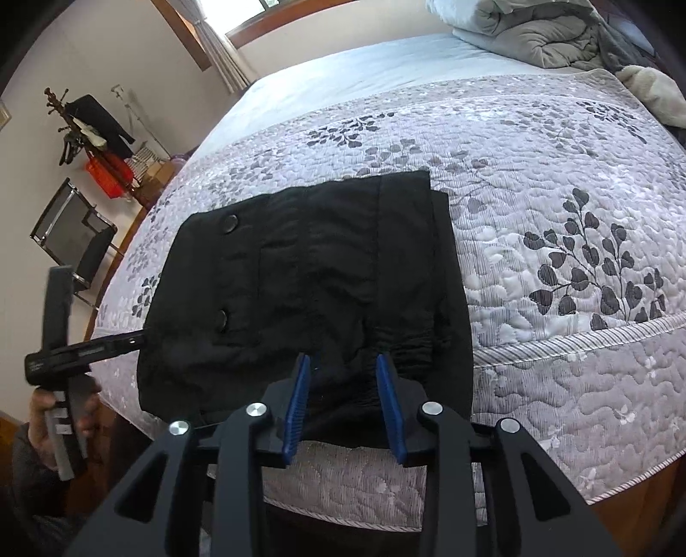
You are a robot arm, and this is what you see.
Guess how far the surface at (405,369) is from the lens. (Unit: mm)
It's roughly 136 mm from the lens.
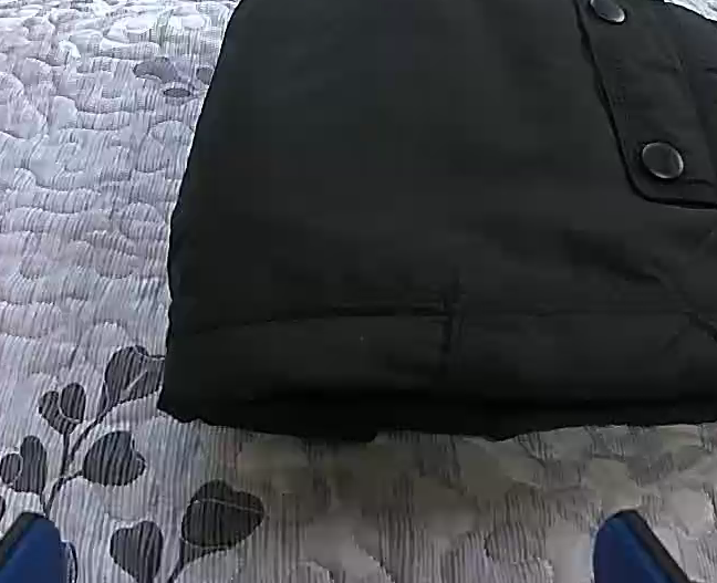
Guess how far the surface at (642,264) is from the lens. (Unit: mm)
It's roughly 214 mm from the lens.
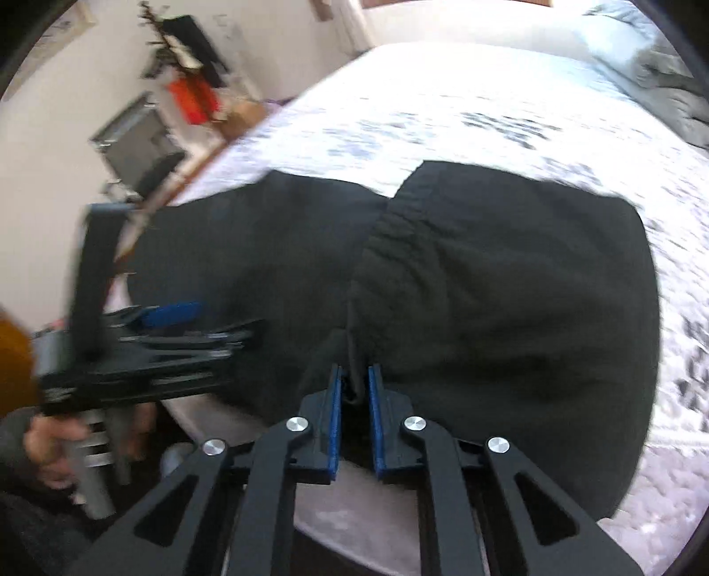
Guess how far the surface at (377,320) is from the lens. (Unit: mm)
It's roughly 159 mm from the lens.
